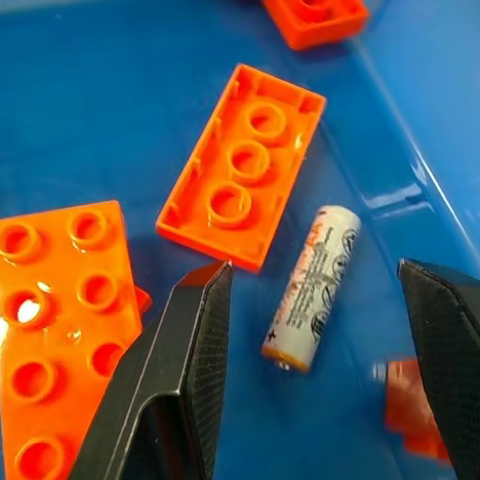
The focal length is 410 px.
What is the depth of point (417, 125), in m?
0.149
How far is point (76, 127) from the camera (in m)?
0.135
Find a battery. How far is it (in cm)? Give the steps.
Location: (311, 286)
Edge pixels: (282, 367), (341, 206)
Size in the image = √((341 − 282)² + (367 − 206)²) = 171 px
Real size ≈ 5.1 cm
Depth = focal length × real size ÷ size in the image = 410 × 5.1 ÷ 171 = 12.2 cm
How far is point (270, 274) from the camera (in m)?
0.123
